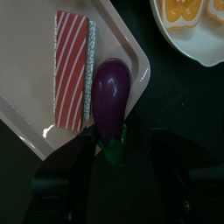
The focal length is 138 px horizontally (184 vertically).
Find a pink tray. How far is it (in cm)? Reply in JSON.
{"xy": [36, 106], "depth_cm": 16.9}
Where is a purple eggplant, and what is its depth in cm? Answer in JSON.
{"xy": [112, 90], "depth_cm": 12.2}
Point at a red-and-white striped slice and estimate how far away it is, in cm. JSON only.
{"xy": [73, 69], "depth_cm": 12.1}
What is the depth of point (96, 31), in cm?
13.3
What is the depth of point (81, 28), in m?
0.114
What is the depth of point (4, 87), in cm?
16.5
